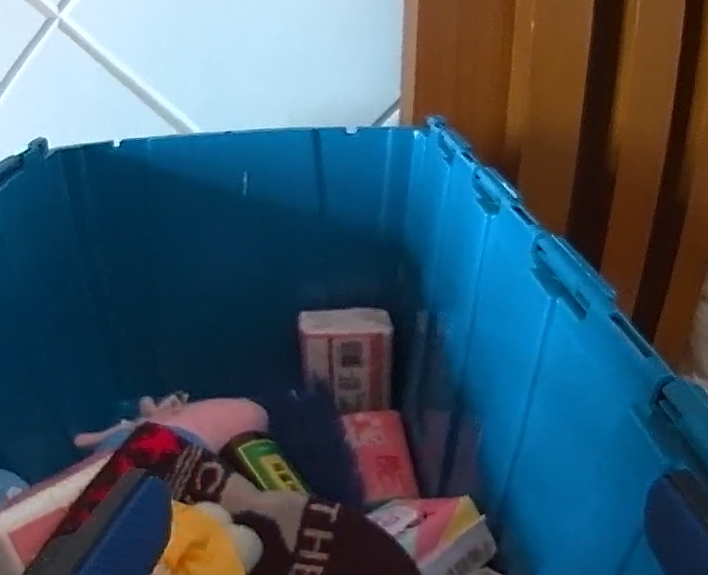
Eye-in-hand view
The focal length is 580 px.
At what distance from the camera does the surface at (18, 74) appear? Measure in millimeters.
I'd estimate 611 millimeters.
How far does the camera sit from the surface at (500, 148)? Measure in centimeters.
Approximately 67.0 centimeters.
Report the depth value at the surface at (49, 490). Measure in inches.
Close to 9.3 inches.
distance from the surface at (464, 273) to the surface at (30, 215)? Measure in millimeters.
My estimate is 374 millimeters.
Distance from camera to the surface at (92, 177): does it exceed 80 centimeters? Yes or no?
No
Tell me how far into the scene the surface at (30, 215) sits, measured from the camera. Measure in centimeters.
Around 45.3 centimeters.
